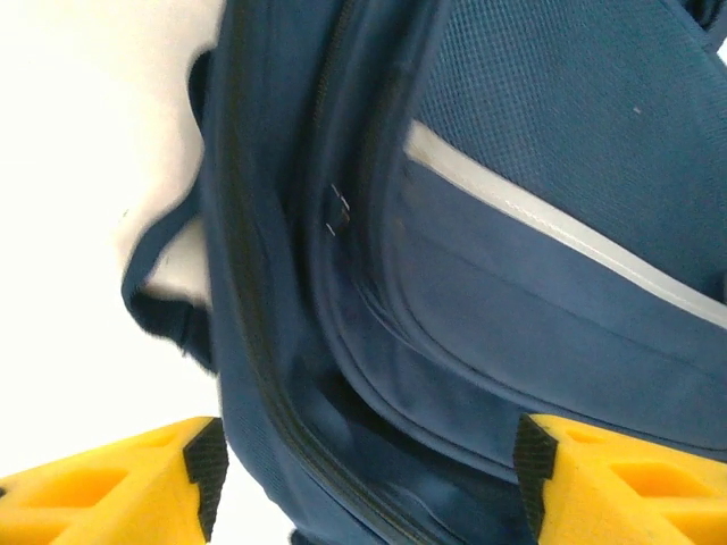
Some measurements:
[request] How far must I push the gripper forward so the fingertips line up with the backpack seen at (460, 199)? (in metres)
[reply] ~0.088 metres.
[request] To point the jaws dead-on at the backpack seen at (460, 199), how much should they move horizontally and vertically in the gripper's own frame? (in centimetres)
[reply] 3.3 centimetres right; 2.6 centimetres up.
